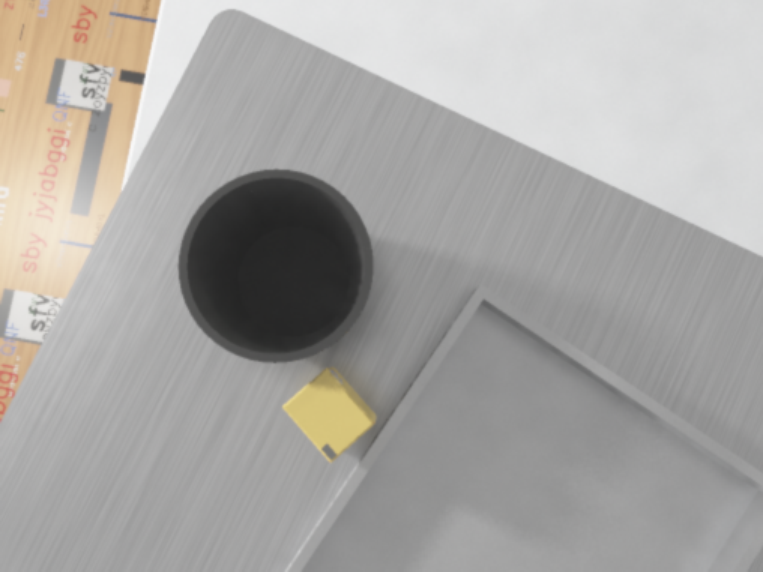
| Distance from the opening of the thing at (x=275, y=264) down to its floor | 5.9cm |
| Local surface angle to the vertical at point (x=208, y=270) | 7° |
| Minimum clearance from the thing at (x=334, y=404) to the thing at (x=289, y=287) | 0.6cm |
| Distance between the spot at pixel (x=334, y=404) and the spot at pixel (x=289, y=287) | 7.1cm |
